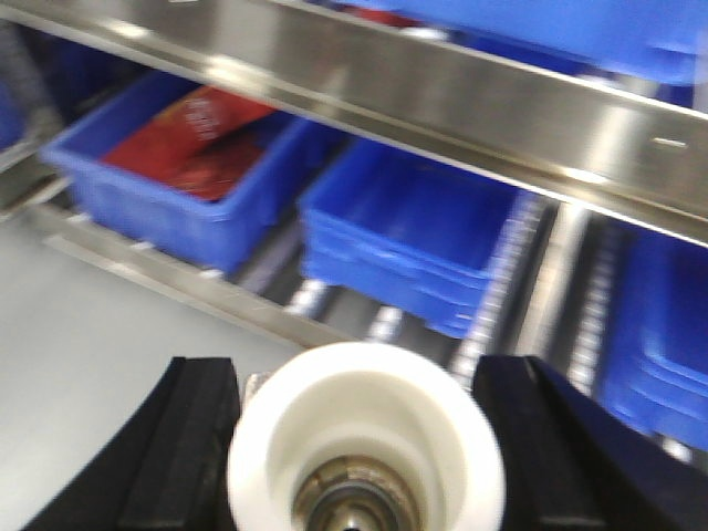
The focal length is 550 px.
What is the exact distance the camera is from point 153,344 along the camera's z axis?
1.026 metres

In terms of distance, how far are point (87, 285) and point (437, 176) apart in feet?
2.353

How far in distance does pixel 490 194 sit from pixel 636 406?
43.5cm

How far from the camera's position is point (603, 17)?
0.363 m

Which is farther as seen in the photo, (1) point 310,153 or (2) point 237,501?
(1) point 310,153

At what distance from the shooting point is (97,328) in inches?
41.02

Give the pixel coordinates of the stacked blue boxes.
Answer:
(409, 237)

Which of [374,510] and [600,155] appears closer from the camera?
[374,510]

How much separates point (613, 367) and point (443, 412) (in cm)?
83.3

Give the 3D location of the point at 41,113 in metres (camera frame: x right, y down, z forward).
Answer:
(-0.564, -0.243, 0.999)

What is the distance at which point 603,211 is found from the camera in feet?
1.536

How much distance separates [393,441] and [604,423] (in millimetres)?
43

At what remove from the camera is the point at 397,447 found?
0.119 metres

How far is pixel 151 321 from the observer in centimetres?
104.6

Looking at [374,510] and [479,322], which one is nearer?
[374,510]

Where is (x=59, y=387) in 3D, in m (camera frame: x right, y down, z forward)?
(-0.531, 0.254, 0.996)

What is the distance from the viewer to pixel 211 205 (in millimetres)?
869

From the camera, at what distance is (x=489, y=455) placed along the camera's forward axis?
0.095 meters
